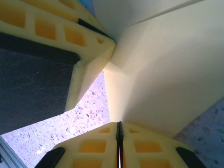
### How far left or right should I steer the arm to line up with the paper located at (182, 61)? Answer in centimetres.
Something like 2.7 centimetres to the right.

